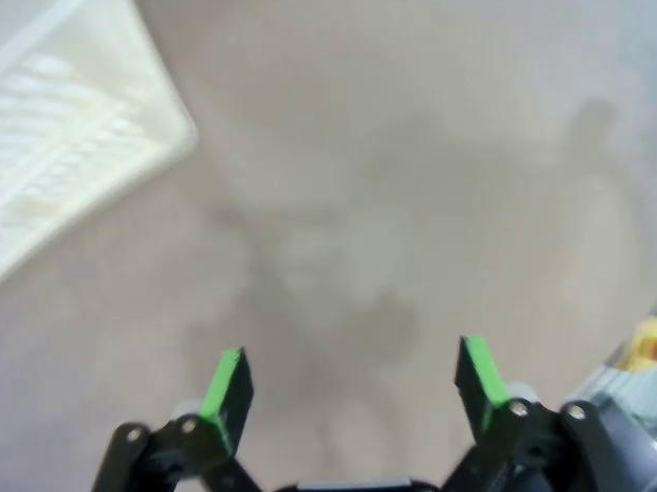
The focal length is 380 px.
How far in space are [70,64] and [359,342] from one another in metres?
0.311

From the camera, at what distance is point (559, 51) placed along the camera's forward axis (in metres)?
0.280

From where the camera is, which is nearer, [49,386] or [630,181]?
[49,386]

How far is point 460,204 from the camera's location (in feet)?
0.872

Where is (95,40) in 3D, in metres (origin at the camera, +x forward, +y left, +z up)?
(0.229, 0.185, 0.164)

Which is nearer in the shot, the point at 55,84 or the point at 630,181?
the point at 55,84

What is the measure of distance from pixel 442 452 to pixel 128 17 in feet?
1.426

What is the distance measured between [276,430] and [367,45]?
0.957ft

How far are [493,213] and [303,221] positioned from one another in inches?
5.64

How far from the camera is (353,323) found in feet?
0.839

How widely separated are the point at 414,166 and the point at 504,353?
0.537 feet

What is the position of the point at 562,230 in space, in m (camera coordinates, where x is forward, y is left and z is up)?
(0.279, -0.198, 0.014)

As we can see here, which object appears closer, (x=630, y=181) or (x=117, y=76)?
(x=117, y=76)

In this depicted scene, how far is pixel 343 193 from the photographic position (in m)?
0.255

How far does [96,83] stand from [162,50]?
56 millimetres

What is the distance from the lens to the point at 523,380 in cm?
27.7

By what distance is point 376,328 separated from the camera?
258 millimetres

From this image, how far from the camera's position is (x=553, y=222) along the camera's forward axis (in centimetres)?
27.8

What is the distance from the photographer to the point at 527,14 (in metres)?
0.277

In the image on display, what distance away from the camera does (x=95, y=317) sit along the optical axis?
230mm

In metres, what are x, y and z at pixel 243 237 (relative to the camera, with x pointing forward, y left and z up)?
(0.246, 0.056, 0.006)
